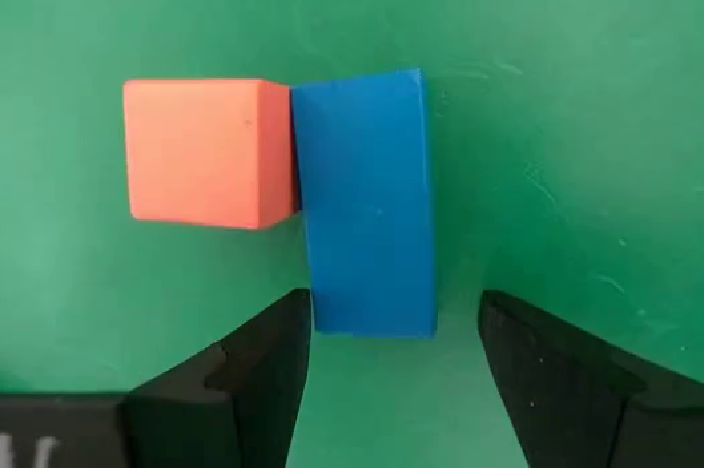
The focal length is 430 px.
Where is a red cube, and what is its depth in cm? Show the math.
Position in the image: (208, 153)
Opposite edges: (126, 156), (292, 153)
Size in the image = sqrt((292 - 126)^2 + (156 - 153)^2) = 166 px
Physical size ≈ 3.4 cm
Depth = focal length * physical size / size in the image = 430 * 3.4 / 166 = 8.8 cm
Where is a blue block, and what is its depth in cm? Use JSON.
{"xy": [366, 204], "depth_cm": 9.2}
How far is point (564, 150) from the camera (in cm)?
9.5
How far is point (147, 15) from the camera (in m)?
0.115
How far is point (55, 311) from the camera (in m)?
0.145
